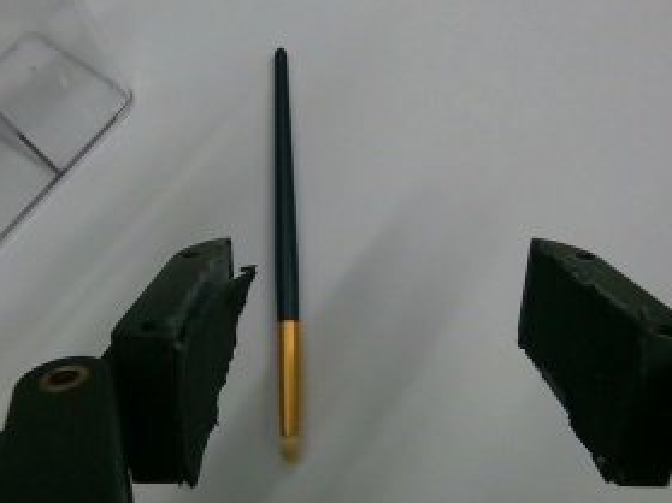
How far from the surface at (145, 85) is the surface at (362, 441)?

Around 15.6 cm

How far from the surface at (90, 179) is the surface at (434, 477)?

Around 15.8 cm

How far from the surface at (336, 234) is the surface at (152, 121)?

Around 8.4 cm

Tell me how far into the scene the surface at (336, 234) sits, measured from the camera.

Around 18.7 cm

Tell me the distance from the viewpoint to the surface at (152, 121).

Around 19.9 cm

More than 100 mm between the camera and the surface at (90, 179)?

Yes

